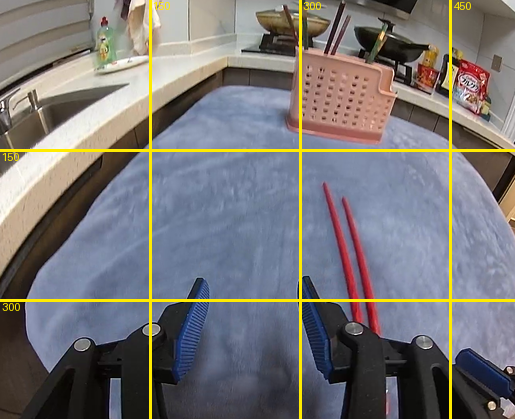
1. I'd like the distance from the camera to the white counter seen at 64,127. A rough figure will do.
Roughly 0.28 m.
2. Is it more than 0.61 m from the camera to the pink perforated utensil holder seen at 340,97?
No.
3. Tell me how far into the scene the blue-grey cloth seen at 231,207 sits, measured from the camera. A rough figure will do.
Roughly 0.26 m.
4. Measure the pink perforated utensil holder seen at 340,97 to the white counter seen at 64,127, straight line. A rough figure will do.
Roughly 0.45 m.
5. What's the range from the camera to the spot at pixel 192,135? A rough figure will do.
Roughly 0.37 m.
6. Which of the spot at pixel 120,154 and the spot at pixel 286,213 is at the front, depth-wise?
The spot at pixel 286,213.
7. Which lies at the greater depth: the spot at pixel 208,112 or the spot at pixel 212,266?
The spot at pixel 208,112.
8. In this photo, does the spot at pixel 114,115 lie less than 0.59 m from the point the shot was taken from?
Yes.
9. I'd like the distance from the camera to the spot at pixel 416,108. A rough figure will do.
Roughly 0.69 m.
